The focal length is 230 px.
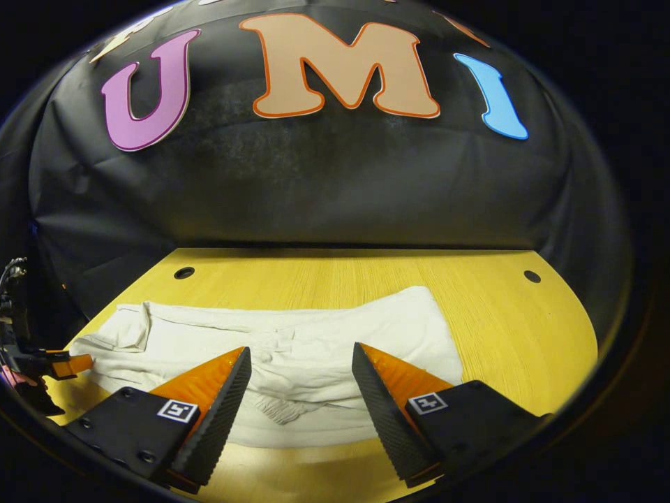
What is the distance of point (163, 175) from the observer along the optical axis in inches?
12.38

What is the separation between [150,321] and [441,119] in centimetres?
64.9

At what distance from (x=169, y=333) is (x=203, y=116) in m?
0.402

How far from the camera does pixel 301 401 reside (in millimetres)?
171

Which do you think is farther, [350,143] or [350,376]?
[350,143]

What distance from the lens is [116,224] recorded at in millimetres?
335

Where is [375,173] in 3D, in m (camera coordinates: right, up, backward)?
(0.075, 0.155, -0.375)

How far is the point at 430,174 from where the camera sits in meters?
0.373

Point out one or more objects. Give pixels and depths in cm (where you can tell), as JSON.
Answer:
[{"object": "table", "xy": [511, 329]}, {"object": "trousers", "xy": [295, 335], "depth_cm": 25.5}]

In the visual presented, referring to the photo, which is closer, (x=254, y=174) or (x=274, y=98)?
(x=274, y=98)

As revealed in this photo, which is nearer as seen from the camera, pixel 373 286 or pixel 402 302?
pixel 402 302

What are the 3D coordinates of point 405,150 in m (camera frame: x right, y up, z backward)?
(0.134, 0.201, -0.352)

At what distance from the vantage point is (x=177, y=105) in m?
0.228

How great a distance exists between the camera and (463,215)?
0.416 meters

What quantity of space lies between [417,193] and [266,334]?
370 mm

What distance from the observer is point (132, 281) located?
408mm

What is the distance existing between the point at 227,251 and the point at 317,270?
0.772ft

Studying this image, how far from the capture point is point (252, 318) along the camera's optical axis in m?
0.286
